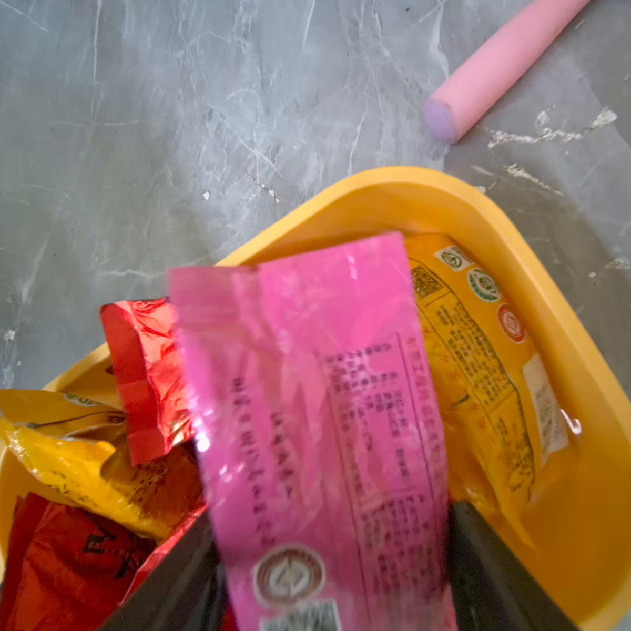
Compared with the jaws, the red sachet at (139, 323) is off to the left.
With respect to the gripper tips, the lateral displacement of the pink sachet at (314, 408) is 0.4 cm to the left.
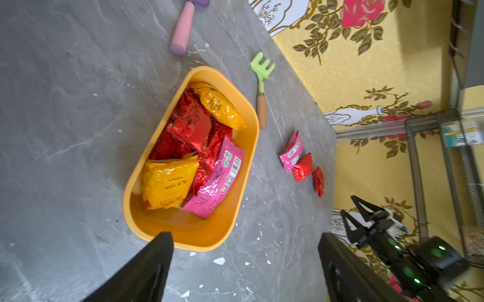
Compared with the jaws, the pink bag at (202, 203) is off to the left.
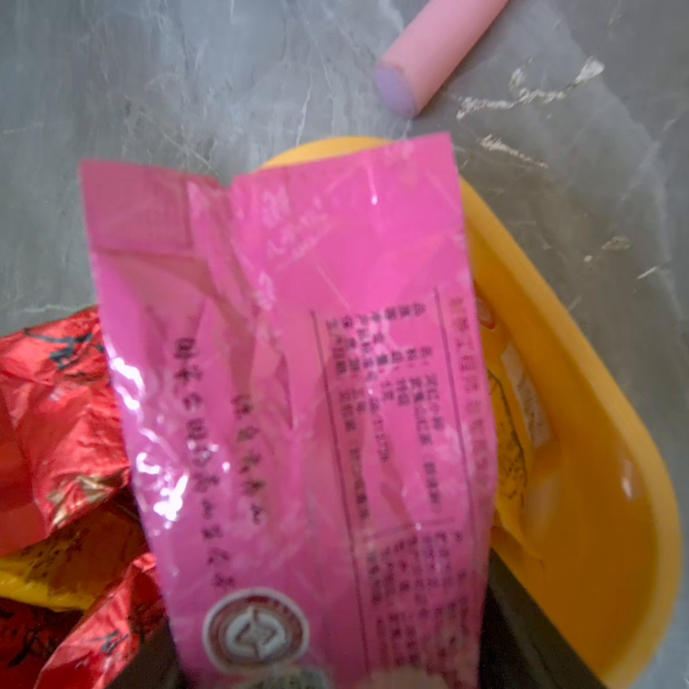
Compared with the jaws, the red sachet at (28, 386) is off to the left.
